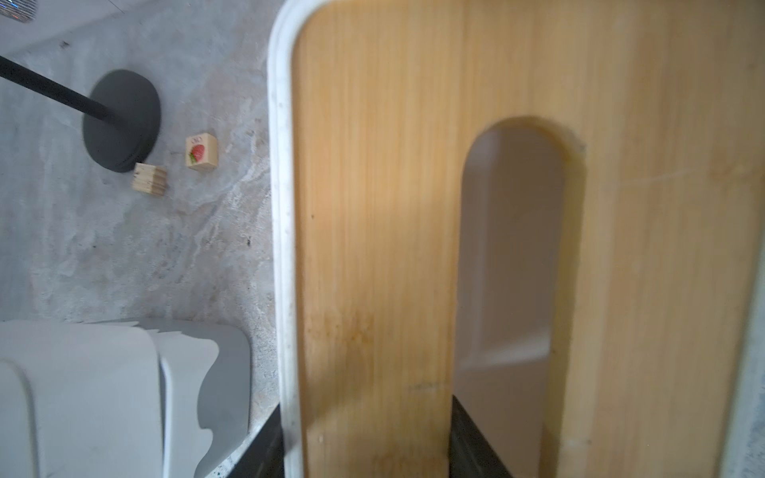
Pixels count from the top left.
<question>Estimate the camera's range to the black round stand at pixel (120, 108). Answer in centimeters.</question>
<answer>32.3 centimeters</answer>
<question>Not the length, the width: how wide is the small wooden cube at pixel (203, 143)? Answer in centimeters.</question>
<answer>3.4 centimeters</answer>
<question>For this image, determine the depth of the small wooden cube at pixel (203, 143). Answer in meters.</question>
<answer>0.288 meters</answer>
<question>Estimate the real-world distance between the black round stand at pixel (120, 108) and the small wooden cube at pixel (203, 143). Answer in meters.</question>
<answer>0.137 meters</answer>
